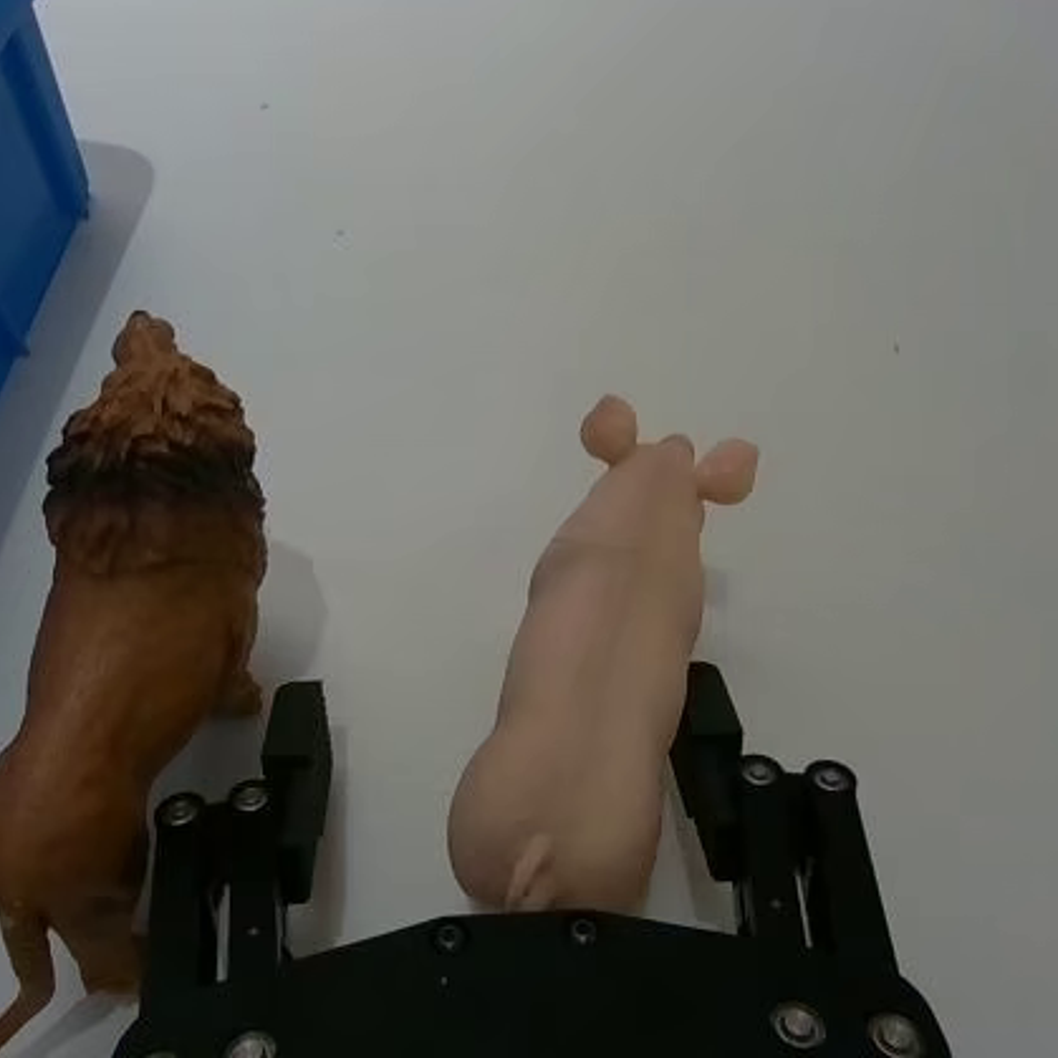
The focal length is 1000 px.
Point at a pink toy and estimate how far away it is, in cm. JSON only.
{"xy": [556, 806], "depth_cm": 14.3}
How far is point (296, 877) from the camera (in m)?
0.15
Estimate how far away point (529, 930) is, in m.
0.11
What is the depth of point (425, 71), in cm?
30.2
